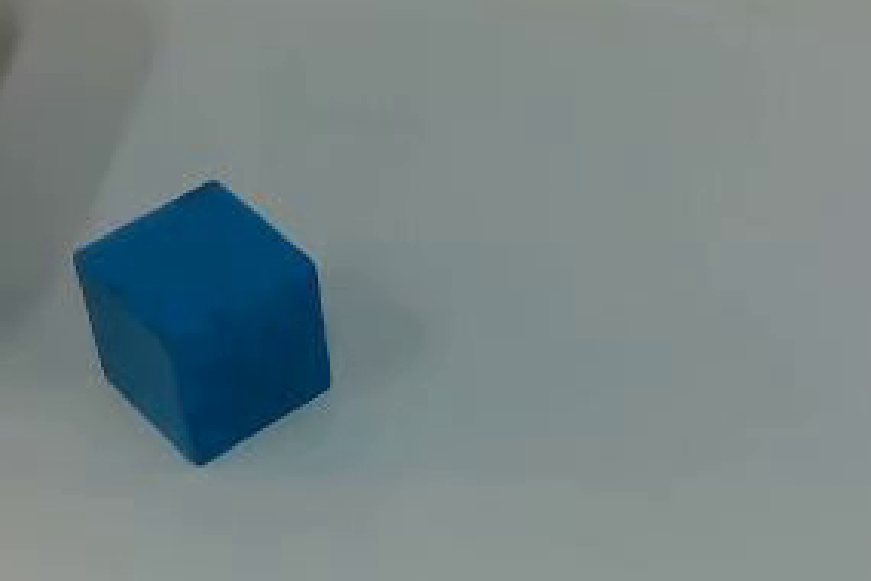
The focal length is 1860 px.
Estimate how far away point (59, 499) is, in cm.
52.2
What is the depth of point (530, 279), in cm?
56.9
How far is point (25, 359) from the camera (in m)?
0.559
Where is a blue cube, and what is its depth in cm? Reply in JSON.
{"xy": [203, 322], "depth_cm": 49.6}
